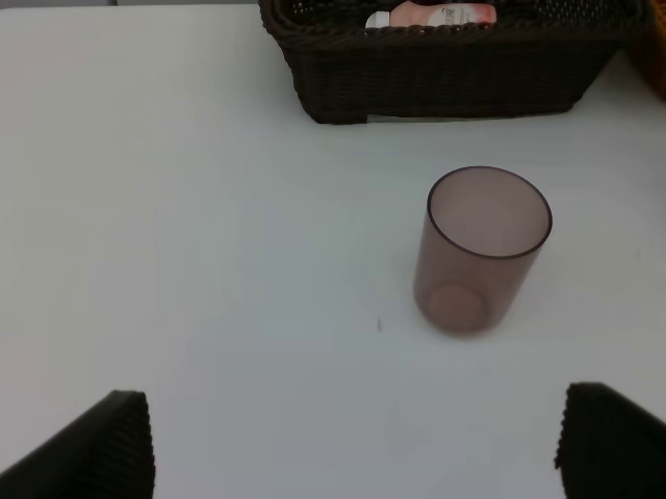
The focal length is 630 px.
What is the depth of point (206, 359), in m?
0.393
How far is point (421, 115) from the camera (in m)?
0.534
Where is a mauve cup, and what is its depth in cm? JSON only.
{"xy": [489, 218], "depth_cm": 38.8}
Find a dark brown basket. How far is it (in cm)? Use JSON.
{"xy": [533, 62], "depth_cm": 48.7}
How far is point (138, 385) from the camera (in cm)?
38.0
